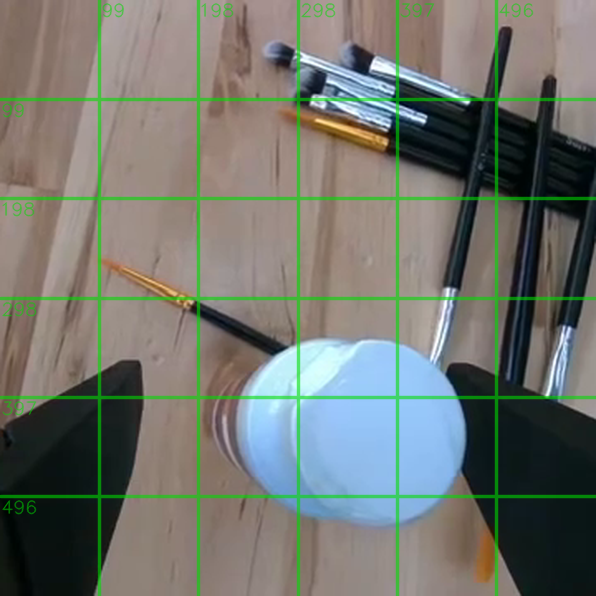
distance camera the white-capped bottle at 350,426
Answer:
7.7 centimeters.
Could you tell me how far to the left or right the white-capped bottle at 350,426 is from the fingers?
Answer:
Right 0.5 centimeters.
